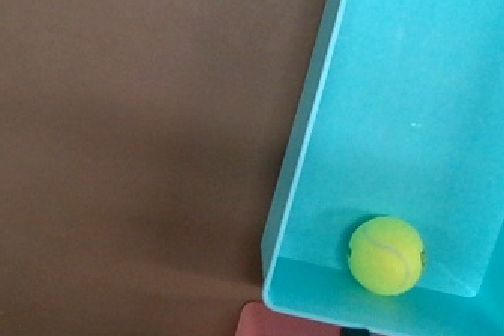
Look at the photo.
Input: in the frame, does the blue bin at (483, 56) sit left or right of the ball at (386, 248)?
Options: left | right
Output: right
Input: Would a 3.4 centimeters gap between the fingers be wide enough for the ball at (386, 248)?
Options: Yes | No
Output: No
Input: With respect to the ball at (386, 248), does the blue bin at (483, 56) appear down or up in the frame?
Options: up | down
Output: up
